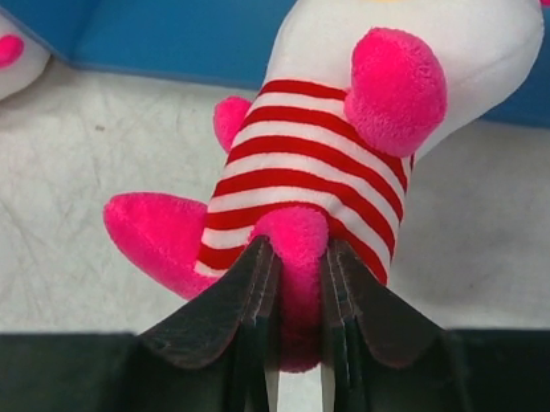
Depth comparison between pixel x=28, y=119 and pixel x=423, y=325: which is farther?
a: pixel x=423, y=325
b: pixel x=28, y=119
b: pixel x=28, y=119
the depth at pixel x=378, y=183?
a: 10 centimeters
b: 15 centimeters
b: 15 centimeters
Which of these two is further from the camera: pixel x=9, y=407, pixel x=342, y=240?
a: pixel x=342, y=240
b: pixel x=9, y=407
a: pixel x=342, y=240
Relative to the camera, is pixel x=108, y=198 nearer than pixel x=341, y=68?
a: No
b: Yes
a: No
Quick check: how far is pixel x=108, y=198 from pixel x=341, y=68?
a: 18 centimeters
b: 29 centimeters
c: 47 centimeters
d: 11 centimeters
b: 29 centimeters
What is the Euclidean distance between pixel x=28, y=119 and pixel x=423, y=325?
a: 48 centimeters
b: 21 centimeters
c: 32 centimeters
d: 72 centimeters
a: 48 centimeters
